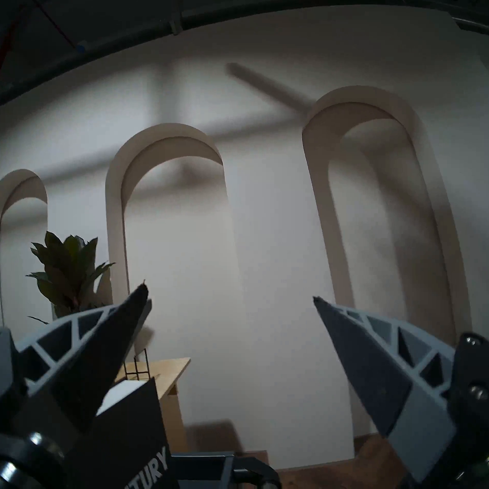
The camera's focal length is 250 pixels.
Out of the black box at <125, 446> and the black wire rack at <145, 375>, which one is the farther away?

black wire rack

